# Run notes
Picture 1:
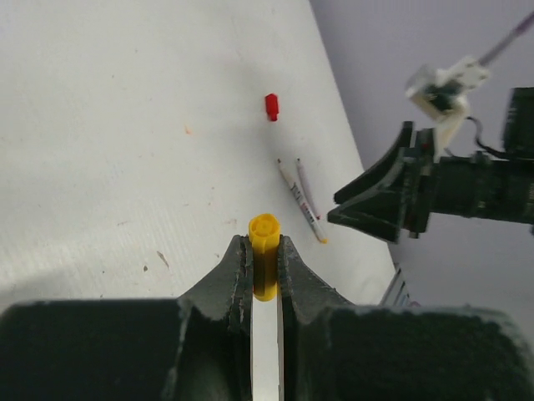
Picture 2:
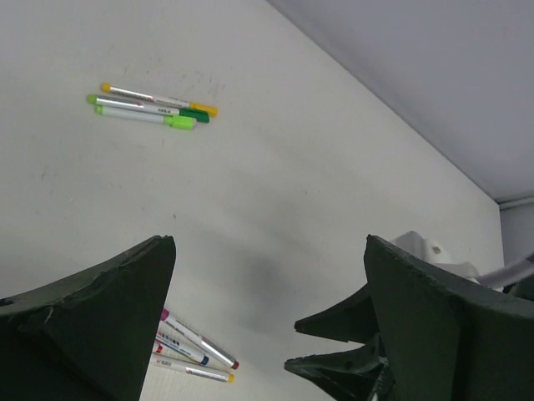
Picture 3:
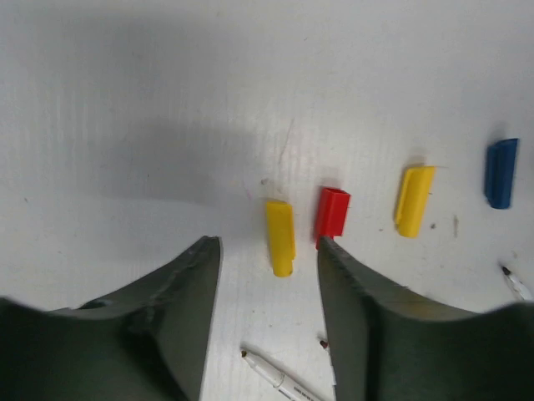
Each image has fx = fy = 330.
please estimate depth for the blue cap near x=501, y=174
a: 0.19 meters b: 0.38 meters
a: 0.19 meters
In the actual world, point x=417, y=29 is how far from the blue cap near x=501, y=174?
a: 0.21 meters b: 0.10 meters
b: 0.10 meters
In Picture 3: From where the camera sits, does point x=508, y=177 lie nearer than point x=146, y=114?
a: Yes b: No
b: No
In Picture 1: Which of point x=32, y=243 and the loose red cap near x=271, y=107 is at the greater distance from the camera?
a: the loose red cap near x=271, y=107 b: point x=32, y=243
a: the loose red cap near x=271, y=107
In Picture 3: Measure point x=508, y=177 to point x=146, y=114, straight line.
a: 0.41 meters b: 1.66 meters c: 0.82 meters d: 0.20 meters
d: 0.20 meters
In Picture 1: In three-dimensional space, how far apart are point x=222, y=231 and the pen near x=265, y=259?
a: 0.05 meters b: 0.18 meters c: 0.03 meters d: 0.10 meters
b: 0.18 meters
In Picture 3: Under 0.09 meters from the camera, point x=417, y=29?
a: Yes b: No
b: No
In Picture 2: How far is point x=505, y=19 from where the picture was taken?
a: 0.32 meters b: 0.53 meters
b: 0.53 meters
